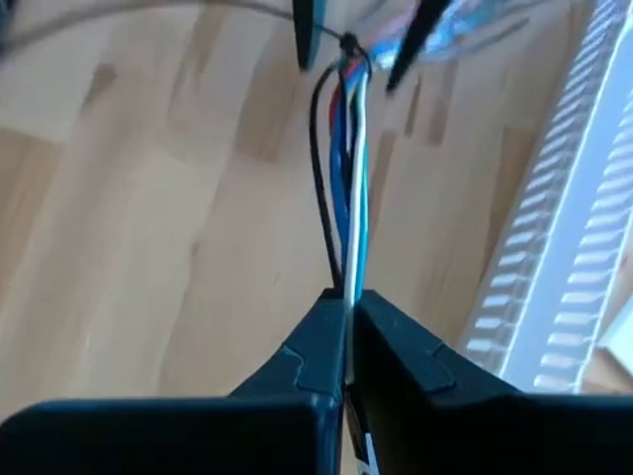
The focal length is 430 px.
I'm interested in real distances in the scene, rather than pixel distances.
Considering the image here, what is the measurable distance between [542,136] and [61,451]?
0.34 meters

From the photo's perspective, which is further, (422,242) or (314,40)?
(422,242)

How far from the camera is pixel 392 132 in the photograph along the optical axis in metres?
0.28

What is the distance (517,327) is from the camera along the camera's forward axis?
0.23 meters

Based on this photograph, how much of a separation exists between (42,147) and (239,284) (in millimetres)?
134

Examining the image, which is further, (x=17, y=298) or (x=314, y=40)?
(x=17, y=298)

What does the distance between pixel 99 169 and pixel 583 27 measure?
367 mm

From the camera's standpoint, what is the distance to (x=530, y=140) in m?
0.30

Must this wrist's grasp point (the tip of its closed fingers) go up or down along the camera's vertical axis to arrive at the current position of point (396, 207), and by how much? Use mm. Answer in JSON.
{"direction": "up", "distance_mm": 38}

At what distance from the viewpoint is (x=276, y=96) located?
27.0cm

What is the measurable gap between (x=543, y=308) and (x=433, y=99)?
15.8 cm

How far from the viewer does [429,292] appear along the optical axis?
272 millimetres

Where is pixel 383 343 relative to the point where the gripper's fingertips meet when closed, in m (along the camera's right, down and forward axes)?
(0.002, 0.000, -0.033)

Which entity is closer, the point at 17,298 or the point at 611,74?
the point at 17,298

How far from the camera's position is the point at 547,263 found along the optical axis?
289mm

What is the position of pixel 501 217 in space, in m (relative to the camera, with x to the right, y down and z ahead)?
(0.127, -0.014, 0.292)

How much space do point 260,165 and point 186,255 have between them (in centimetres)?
6.9

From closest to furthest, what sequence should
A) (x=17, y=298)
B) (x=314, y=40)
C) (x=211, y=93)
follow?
(x=314, y=40)
(x=17, y=298)
(x=211, y=93)

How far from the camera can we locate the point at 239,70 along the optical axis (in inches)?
10.52

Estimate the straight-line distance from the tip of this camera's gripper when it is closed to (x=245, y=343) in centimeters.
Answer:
14.9

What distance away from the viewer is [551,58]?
32.0 centimetres

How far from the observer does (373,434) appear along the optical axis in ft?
0.28

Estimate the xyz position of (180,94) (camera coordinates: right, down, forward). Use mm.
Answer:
(-83, -87, 257)

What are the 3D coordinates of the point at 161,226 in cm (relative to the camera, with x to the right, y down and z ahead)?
(-8.9, -0.6, 24.3)

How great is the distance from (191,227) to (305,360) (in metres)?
0.20

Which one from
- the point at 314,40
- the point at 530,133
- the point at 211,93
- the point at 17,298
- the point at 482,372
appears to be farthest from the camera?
the point at 530,133

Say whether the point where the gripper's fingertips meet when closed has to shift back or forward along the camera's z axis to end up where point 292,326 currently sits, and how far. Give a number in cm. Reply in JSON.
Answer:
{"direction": "forward", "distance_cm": 14.1}
